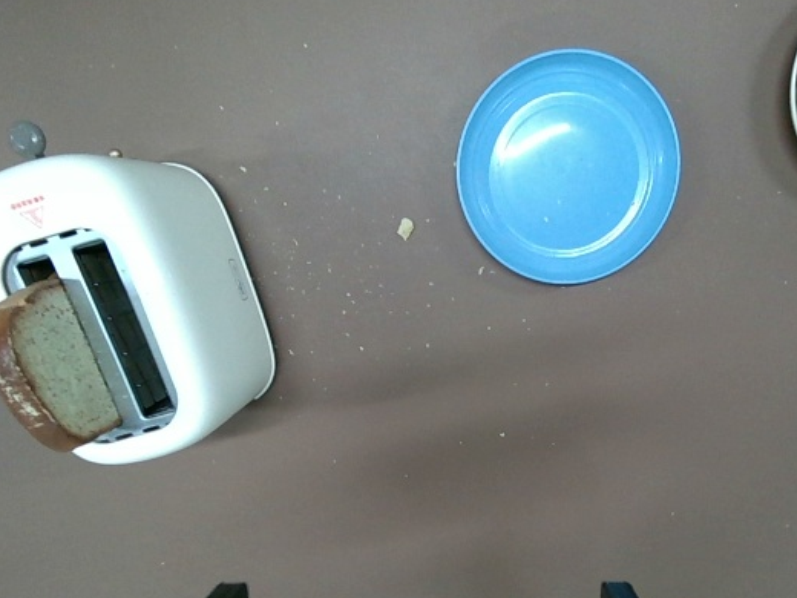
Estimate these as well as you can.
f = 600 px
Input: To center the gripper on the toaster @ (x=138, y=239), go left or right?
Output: Left.
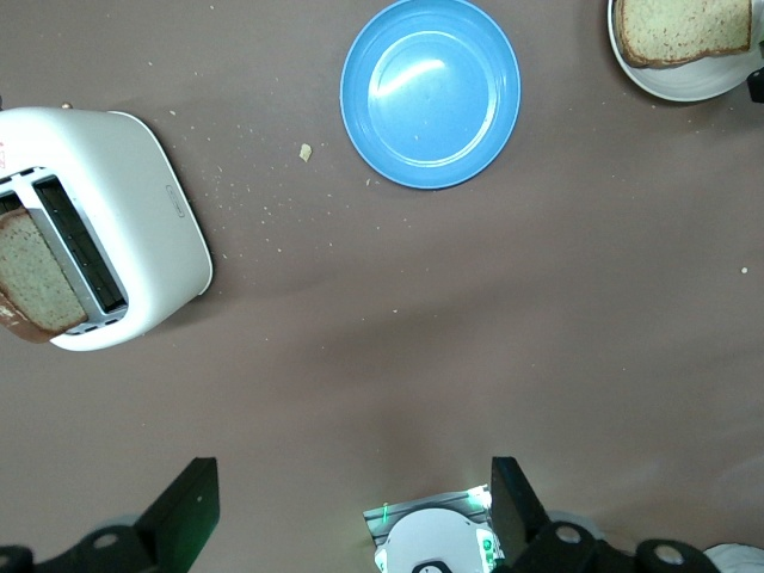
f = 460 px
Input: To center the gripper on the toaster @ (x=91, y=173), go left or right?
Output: Left.
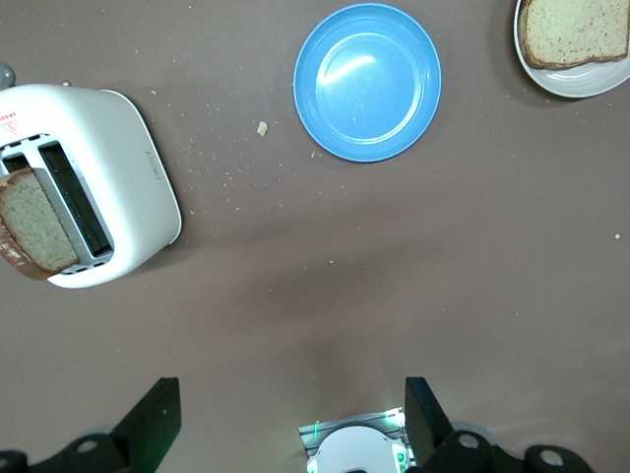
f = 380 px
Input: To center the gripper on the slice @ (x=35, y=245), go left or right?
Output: Left.
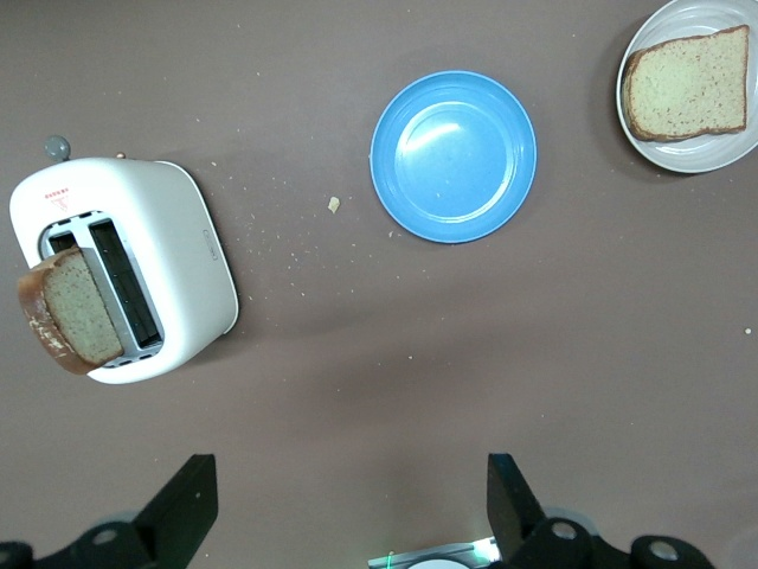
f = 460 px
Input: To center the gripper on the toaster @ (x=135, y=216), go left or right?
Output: Left.
